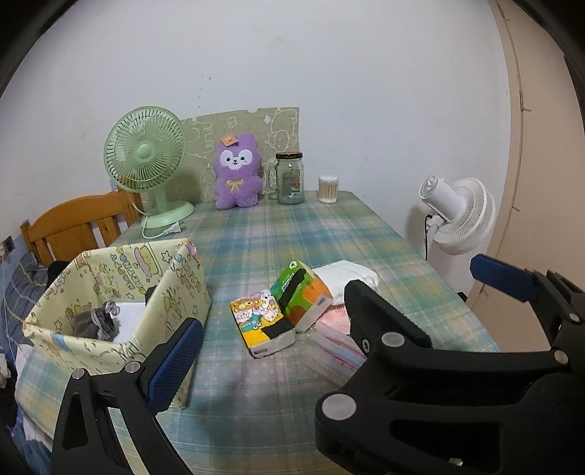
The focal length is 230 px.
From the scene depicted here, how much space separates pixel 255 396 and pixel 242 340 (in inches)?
2.76

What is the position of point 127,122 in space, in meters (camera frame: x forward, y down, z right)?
(0.338, -0.306, -0.385)

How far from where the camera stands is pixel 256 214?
55.4 cm

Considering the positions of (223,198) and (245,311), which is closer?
(245,311)

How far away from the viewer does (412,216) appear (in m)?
0.807

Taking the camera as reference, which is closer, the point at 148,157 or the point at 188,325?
the point at 188,325

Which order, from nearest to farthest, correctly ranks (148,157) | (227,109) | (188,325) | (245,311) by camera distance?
(188,325)
(245,311)
(148,157)
(227,109)

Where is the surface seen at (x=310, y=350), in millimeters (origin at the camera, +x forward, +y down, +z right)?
(219, 98, 16)

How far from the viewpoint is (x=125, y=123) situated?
33.7 cm

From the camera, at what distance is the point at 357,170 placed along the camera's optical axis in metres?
0.692

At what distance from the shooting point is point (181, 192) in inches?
25.72

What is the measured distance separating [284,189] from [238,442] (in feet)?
1.813

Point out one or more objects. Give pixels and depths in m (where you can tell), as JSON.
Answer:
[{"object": "fabric bin", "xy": [110, 292], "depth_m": 0.244}, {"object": "purple plush toy", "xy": [238, 172], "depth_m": 0.558}, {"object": "green fan", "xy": [146, 157], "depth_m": 0.397}, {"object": "desk", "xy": [293, 234], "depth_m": 0.449}, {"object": "cartoon-print tissue pack", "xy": [261, 322], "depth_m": 0.225}, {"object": "glass jar", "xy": [290, 178]}]

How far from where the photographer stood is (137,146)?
14.78 inches

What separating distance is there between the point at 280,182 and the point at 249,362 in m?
0.474

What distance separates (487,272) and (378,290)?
18.6 cm

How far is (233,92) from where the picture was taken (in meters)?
0.517

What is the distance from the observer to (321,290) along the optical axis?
0.738 feet
